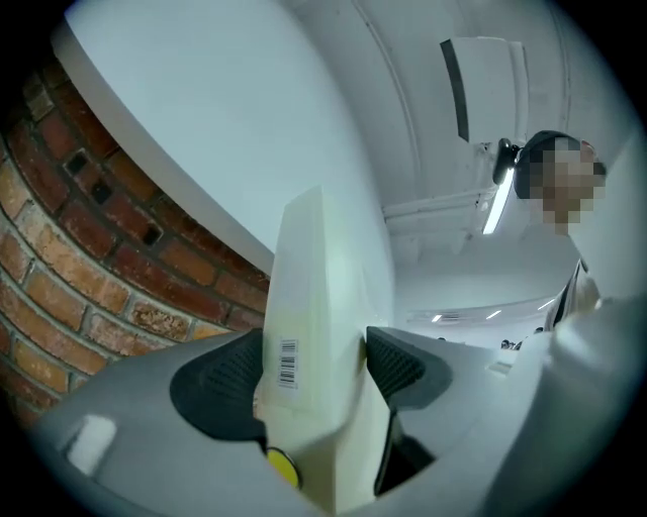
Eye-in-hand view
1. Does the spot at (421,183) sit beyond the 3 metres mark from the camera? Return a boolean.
False
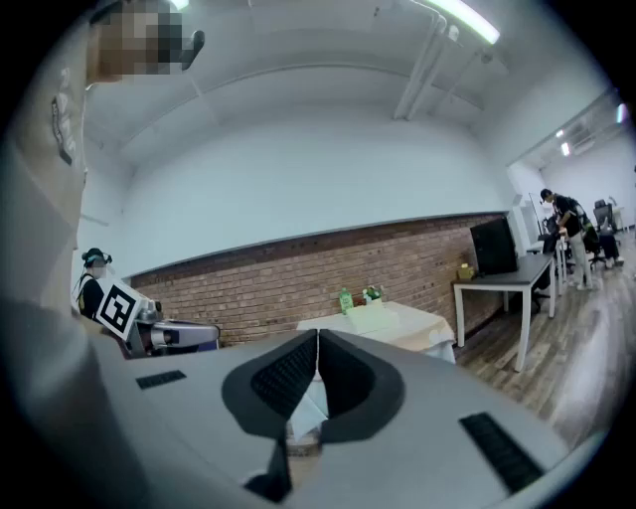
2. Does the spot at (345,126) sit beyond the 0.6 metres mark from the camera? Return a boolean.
True
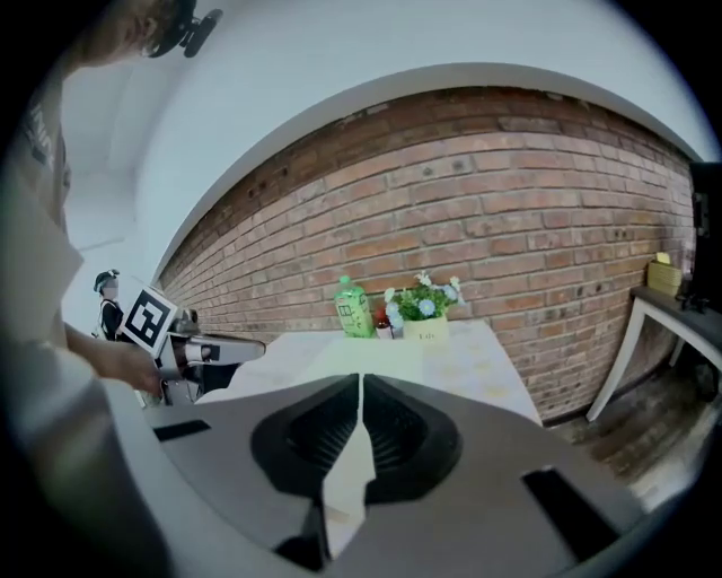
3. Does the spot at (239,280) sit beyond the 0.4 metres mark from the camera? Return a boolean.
True
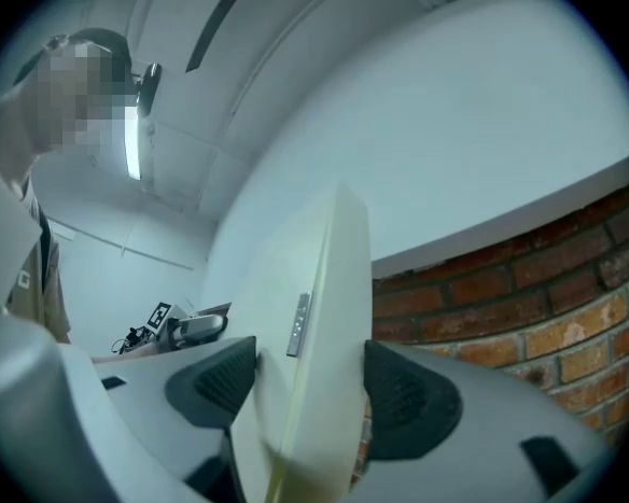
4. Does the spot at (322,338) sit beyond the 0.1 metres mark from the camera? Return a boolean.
False
